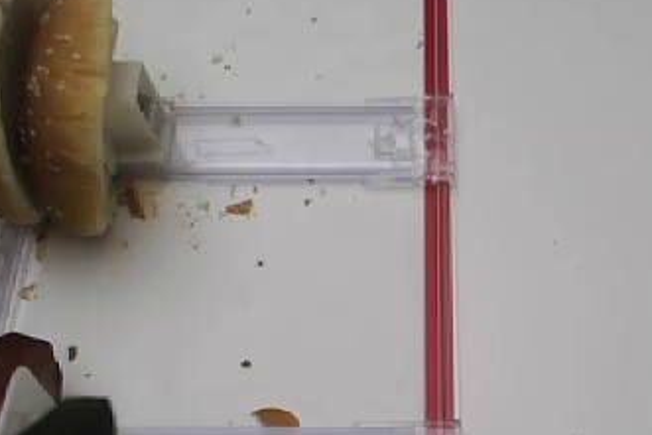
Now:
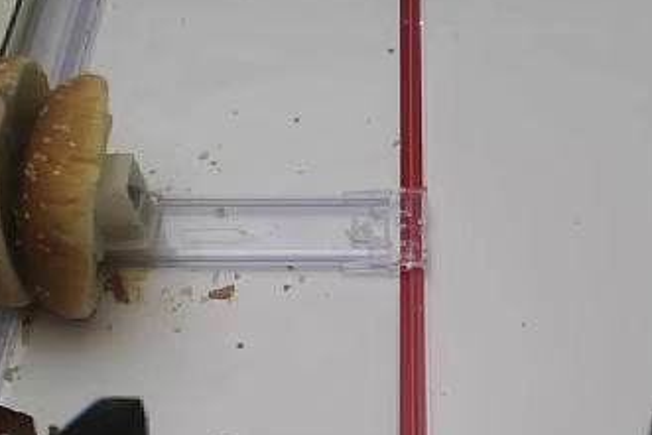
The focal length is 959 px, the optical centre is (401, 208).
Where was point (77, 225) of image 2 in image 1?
[86, 143]
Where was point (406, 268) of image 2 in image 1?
[432, 182]
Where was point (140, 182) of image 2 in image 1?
[151, 90]
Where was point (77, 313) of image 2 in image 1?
[91, 231]
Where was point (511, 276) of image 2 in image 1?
[542, 190]
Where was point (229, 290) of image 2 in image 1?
[247, 204]
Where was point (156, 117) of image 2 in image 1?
[166, 16]
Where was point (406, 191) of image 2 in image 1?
[431, 98]
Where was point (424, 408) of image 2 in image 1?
[451, 329]
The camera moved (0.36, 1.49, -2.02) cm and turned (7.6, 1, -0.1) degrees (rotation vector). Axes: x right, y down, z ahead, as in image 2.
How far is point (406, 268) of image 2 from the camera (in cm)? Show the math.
In image 1: (432, 182)
Lens distortion: small
Corrected for the turn = (432, 182) rotated by (-7.6, -1, 0.1) degrees = (415, 310)
Shift in y = 310 - 268 = 42 px
Pixels from centre = 310 - 208 = 102 px
Depth = (focal length * move down - pixels from centre * move ahead) / shift = (959 * 1.49 - 102 * (-2.02)) / 42 = (1428.91 - (-206.04)) / 42 = 1634.95 / 42 = 38.9 cm
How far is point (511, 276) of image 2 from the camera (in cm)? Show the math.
In image 1: (542, 190)
Lens distortion: small
Corrected for the turn = (542, 190) rotated by (-7.6, -1, 0.1) degrees = (526, 318)
Shift in y = 318 - 276 = 42 px
Pixels from centre = 318 - 208 = 110 px
Depth = (focal length * move down - pixels from centre * move ahead) / shift = (959 * 1.49 - 110 * (-2.02)) / 42 = (1428.91 - (-222.2)) / 42 = 1651.11 / 42 = 39.3 cm
